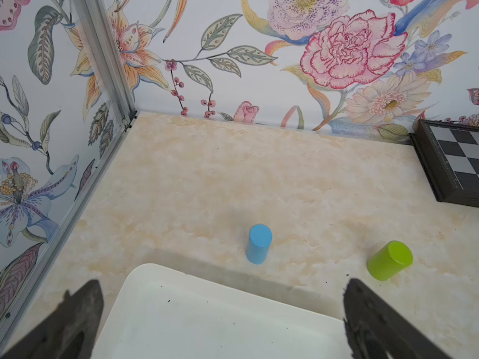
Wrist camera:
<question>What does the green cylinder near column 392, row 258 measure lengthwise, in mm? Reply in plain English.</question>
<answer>Looks like 59 mm.</answer>
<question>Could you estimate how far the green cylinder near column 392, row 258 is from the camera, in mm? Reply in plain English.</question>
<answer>Estimated at 297 mm.</answer>
